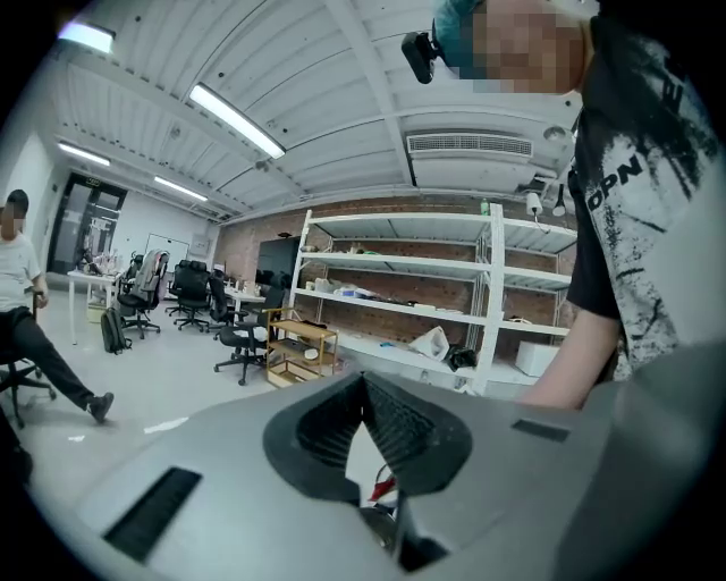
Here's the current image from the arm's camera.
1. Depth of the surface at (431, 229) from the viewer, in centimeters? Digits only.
165.2
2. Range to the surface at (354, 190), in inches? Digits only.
94.0
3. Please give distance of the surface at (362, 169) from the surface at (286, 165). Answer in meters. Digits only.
1.206
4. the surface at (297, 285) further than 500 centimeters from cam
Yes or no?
no
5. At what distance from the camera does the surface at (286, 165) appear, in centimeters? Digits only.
221.0
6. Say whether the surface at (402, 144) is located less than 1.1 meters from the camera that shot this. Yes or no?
no
